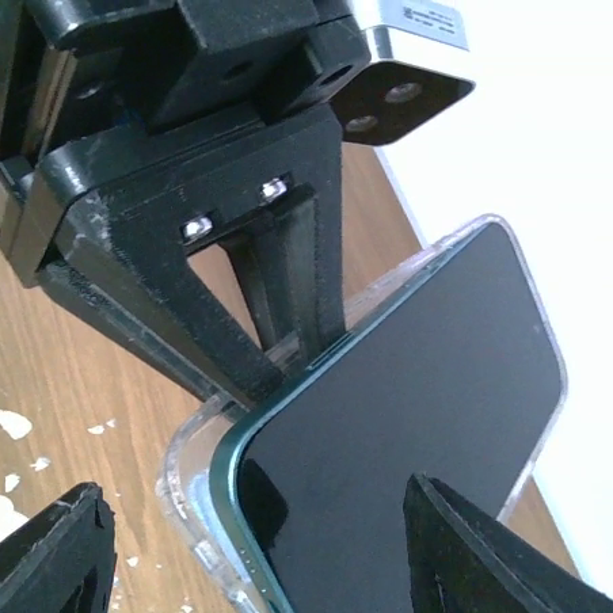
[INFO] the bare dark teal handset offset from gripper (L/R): Right 0.05 meters
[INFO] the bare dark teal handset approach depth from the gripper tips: 0.05 meters
